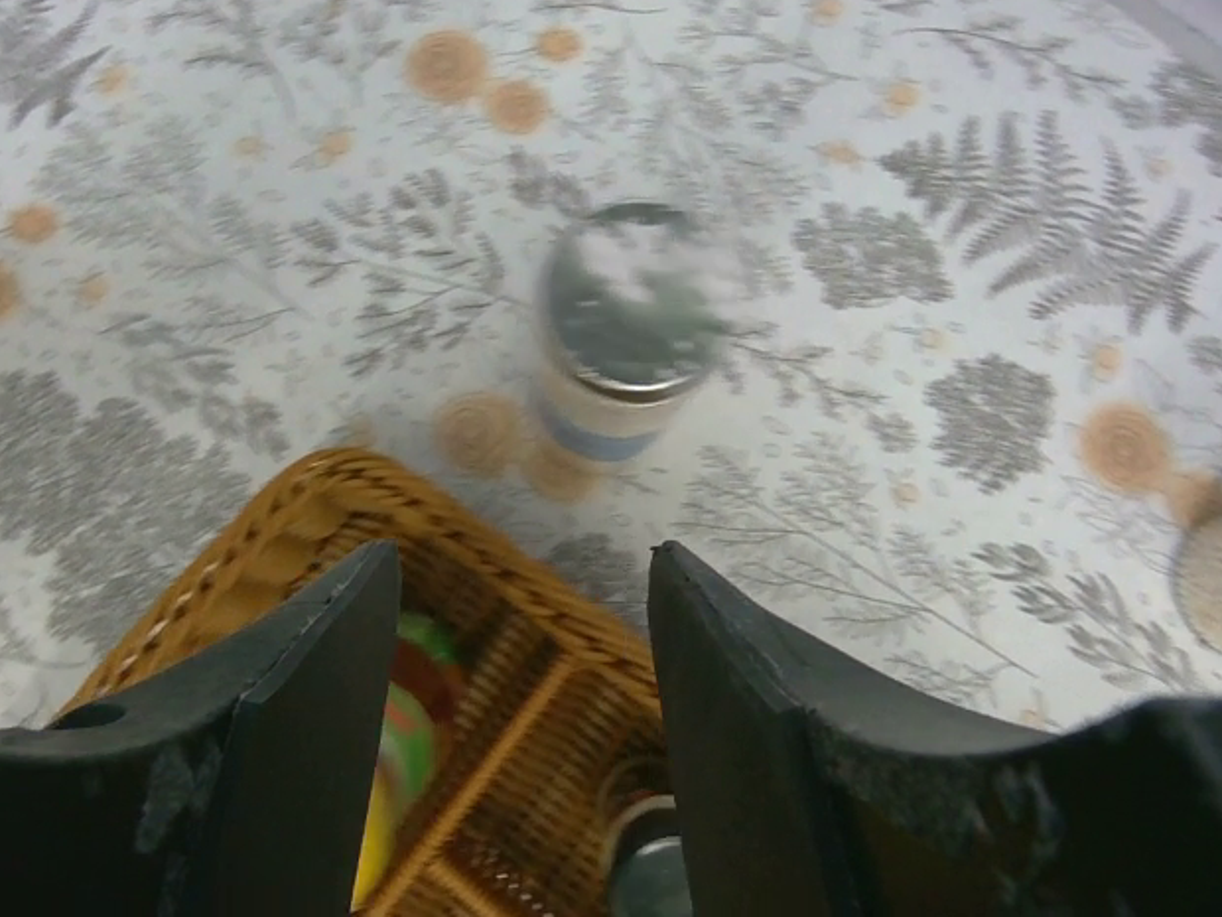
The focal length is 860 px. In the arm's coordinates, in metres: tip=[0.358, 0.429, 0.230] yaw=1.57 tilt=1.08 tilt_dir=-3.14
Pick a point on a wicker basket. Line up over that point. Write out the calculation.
Wicker basket: pixel (501, 839)
Where the gripper would land: (531, 593)
Error right in the picture ~ -0.013 m
Error up in the picture ~ -0.096 m
Picture right, in the arm's axes = (cos(yaw), sin(yaw)) = (cos(1.57), sin(1.57)) = (0.001, 1.000)
Picture up, in the arm's axes = (-sin(yaw), cos(yaw)) = (-1.000, 0.001)
Move = error right * picture right + error up * picture up = -0.013 * (0.001, 1.000) + (-0.096) * (-1.000, 0.001) = (0.096, -0.013) m
New position = tip + move = (0.358, 0.429) + (0.096, -0.013) = (0.454, 0.416) m
Length of the move = sqrt(0.096**2 + (-0.013)**2) = 0.097 m
Lined up before the move (within 0.02 m)? 0.097 >= 0.02, so no
